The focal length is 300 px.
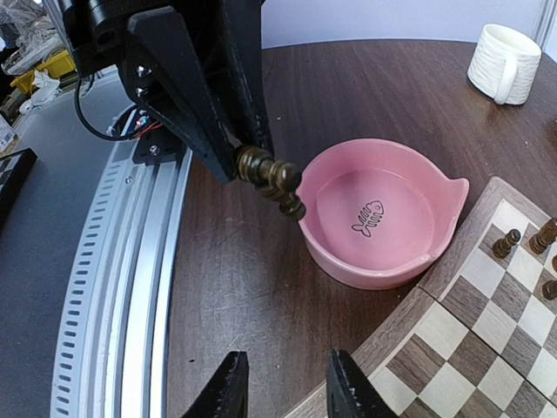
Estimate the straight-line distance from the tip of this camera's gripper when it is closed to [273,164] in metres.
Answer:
0.08

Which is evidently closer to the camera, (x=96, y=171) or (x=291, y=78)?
(x=96, y=171)

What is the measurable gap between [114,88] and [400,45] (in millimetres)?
521

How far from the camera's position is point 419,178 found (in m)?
0.24

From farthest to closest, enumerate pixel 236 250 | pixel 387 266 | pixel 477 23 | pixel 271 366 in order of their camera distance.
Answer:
pixel 477 23, pixel 236 250, pixel 387 266, pixel 271 366

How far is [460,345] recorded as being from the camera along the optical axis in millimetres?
158

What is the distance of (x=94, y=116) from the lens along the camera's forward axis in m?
0.42

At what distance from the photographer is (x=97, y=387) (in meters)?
0.19

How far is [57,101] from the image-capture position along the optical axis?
501 mm

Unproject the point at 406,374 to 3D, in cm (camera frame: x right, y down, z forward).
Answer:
(7.9, 10.6, 15.5)

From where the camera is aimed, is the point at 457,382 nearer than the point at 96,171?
Yes

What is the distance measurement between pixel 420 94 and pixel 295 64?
0.19 meters

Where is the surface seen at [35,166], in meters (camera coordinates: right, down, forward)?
(-0.420, -0.068, 0.377)

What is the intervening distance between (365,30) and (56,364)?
64.9 centimetres

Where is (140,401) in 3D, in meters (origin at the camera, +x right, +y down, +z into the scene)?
(-0.113, 0.155, 0.182)

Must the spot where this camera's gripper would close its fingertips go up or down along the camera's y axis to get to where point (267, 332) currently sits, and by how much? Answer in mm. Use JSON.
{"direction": "down", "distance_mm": 39}

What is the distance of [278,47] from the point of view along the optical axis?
456mm

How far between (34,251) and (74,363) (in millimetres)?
168

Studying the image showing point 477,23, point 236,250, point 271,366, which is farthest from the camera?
point 477,23

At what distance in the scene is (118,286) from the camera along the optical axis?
0.24 m

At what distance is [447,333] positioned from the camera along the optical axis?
0.16 meters

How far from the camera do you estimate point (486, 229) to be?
20.1 cm

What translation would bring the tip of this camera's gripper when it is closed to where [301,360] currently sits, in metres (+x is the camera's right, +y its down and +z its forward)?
(0.012, 0.056, 0.101)

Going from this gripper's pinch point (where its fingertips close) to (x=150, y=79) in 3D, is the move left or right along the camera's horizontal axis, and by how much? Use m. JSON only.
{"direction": "left", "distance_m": 0.064}

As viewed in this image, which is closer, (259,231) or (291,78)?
(259,231)

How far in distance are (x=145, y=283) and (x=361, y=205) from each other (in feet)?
0.67

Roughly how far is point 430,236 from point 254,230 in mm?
151
